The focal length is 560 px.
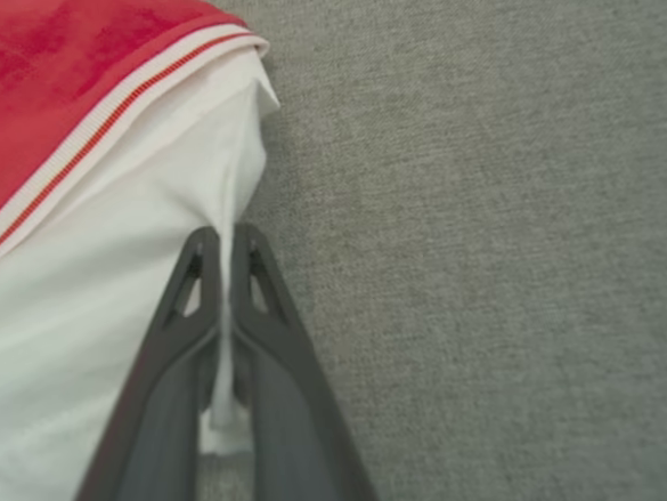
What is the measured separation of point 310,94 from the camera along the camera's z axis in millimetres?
158

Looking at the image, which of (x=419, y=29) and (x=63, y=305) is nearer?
(x=63, y=305)

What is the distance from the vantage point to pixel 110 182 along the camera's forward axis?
0.462 feet

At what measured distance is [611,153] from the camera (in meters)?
0.143

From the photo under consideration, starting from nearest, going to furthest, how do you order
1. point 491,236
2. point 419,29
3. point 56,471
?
point 56,471
point 491,236
point 419,29

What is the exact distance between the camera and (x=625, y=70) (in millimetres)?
151

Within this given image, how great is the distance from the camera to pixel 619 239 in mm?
135

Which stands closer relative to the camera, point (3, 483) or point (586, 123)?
point (3, 483)

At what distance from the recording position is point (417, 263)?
5.37 inches

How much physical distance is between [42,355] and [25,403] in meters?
0.011

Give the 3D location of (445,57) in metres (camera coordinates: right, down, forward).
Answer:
(0.030, -0.052, 0.159)

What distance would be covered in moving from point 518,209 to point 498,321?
27 millimetres

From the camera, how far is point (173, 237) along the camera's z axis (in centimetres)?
12.4

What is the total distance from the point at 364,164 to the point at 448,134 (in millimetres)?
22

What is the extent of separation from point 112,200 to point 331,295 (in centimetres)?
5.8

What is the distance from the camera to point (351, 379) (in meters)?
0.129

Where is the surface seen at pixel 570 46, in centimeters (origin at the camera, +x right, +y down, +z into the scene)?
(6.0, -5.3, 15.6)

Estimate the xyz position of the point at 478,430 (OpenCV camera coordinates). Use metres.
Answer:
(0.027, 0.035, 0.124)

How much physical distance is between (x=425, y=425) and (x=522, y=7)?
114 millimetres

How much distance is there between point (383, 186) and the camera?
0.474 ft

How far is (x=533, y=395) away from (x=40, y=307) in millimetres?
109

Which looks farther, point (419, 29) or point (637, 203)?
point (419, 29)

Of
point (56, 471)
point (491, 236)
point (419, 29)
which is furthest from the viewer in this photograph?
point (419, 29)
